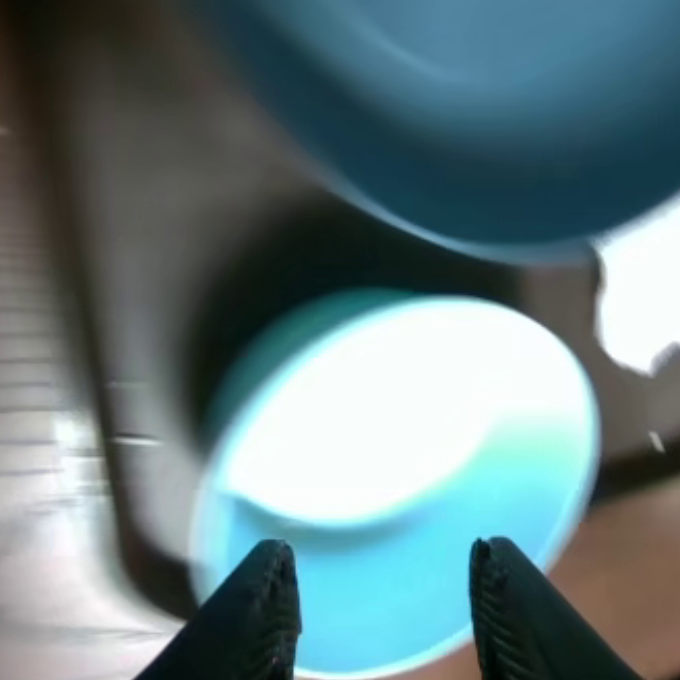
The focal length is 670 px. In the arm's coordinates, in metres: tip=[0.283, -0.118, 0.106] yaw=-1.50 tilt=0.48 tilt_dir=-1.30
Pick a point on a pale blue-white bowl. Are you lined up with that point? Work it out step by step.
Pale blue-white bowl: at (406, 418)
Going straight down, the gripper lands at: (200, 323)
Gap right in the image ≈ 0.064 m
Gap up in the image ≈ -0.043 m
Image right, in the arm's axes = (cos(yaw), sin(yaw)) = (cos(-1.50), sin(-1.50)) = (0.071, -0.997)
Image up, in the arm's axes = (-sin(yaw), cos(yaw)) = (0.997, 0.071)
Move = gap right × image right + gap up × image up = 0.064 × (0.071, -0.997) + (-0.043) × (0.997, 0.071) = (-0.038, -0.067) m
Goal = tip + move = (0.283, -0.118) + (-0.038, -0.067) = (0.245, -0.185) m
Length of the move = √((-0.038)² + (-0.067)²) = 0.077 m
Lined up (within 0.02 m)? 0.077 ≥ 0.02, so no
